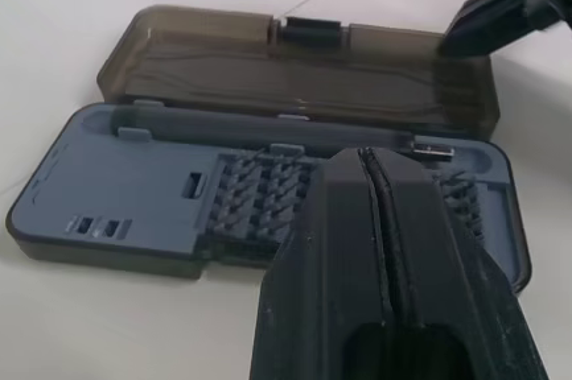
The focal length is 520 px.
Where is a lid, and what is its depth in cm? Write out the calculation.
Pixel: (185, 57)
Edges: (114, 50), (494, 89)
Apparent size = √((494 − 114)² + (89 − 50)²) = 382 px
Physical size ≈ 20.7 cm
Distance from the camera = focal length × physical size / apparent size = 520 × 20.7 / 382 = 28.2 cm
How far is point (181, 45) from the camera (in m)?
0.30
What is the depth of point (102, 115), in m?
0.25
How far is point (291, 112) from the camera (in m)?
0.26
